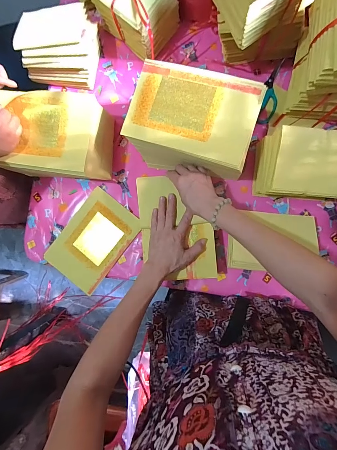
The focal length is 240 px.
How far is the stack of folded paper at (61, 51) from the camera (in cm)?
60.5
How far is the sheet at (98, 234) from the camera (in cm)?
62.6
